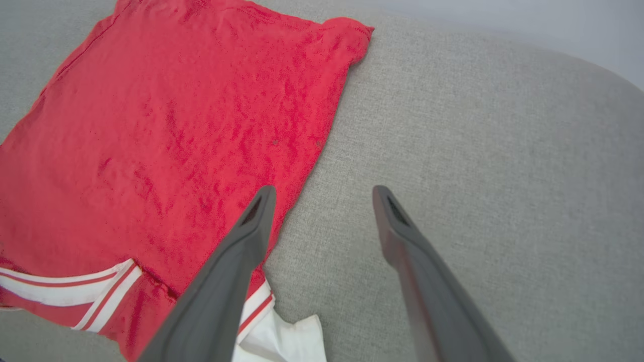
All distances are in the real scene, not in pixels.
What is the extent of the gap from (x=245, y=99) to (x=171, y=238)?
146 millimetres

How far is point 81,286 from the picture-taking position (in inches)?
7.40

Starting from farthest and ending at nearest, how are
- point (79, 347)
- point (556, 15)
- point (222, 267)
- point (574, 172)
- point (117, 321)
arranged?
1. point (556, 15)
2. point (574, 172)
3. point (79, 347)
4. point (117, 321)
5. point (222, 267)

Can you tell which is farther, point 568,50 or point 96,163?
point 568,50

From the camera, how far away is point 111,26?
0.293 meters

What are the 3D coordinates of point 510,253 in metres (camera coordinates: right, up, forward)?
(0.156, -0.062, 0.198)

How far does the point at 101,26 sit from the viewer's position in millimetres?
293

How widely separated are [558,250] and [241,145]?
0.959 ft

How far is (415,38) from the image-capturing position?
0.278m

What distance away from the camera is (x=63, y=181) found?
0.228 metres

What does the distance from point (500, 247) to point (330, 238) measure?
0.142 m

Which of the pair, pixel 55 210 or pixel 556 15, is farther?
pixel 556 15

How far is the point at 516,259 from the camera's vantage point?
197mm

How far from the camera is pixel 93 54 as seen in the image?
0.276 meters

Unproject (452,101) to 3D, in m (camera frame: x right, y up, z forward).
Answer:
(0.132, 0.078, 0.244)

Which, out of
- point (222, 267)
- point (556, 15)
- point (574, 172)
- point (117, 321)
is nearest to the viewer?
point (222, 267)

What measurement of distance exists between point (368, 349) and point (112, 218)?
24.5 centimetres

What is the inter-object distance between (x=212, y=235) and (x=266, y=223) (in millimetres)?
143

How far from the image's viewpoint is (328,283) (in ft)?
0.641

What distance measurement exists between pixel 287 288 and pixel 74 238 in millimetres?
203

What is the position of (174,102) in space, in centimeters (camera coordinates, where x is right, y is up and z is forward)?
(-15.0, 7.9, 24.8)

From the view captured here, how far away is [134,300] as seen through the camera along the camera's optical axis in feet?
0.598

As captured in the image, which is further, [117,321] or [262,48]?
[262,48]
